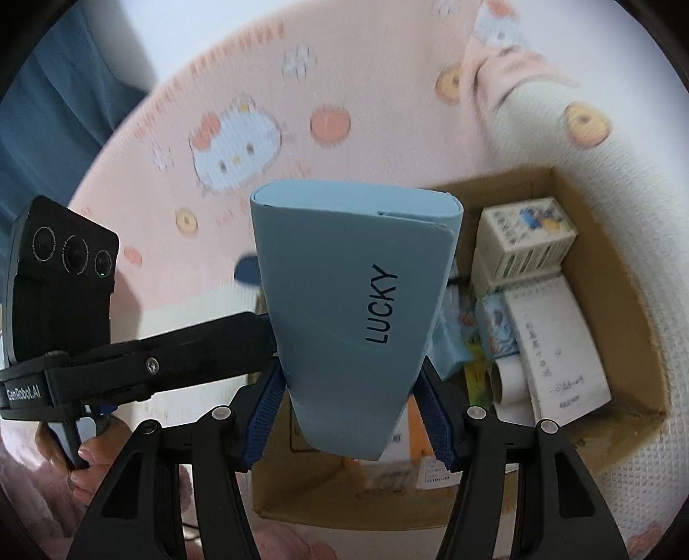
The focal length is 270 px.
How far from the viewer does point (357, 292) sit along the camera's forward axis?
78mm

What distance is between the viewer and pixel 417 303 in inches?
3.03

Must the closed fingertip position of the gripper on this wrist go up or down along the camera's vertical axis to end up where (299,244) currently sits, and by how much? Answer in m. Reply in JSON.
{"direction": "up", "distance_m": 0.049}

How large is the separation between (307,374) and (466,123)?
1.427 ft

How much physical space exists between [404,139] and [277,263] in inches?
15.76

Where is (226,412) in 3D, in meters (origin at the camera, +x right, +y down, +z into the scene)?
(-0.039, 0.041, 0.075)

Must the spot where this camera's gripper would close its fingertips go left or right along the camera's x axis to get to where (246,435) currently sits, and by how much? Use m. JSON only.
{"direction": "left", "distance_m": 0.031}

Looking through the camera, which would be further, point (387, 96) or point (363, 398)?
point (387, 96)

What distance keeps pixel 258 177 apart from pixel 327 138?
5.63 inches

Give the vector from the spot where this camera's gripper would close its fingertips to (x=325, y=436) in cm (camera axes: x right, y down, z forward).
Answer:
(-1.1, 5.0, 0.9)

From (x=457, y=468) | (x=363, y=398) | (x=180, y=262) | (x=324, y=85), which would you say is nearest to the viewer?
(x=457, y=468)

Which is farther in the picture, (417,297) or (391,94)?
(391,94)

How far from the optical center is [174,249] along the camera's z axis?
0.520m

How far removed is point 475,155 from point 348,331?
412 mm

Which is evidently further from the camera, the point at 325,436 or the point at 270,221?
the point at 325,436

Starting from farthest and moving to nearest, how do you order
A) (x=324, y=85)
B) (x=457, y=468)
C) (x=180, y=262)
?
1. (x=180, y=262)
2. (x=324, y=85)
3. (x=457, y=468)

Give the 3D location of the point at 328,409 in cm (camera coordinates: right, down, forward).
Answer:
(-0.7, 5.8, 11.8)

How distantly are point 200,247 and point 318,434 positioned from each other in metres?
0.520

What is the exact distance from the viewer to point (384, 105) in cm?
34.6

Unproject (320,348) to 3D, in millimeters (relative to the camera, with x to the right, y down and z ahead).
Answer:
(-8, 22, 95)

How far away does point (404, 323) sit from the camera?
0.082m

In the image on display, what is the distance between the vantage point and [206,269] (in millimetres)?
557

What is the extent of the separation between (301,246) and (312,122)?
40.2cm

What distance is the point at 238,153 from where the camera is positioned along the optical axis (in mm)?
401

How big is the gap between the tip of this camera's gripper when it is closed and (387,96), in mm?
407

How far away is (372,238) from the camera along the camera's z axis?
0.222 feet

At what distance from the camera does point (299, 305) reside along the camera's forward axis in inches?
3.36
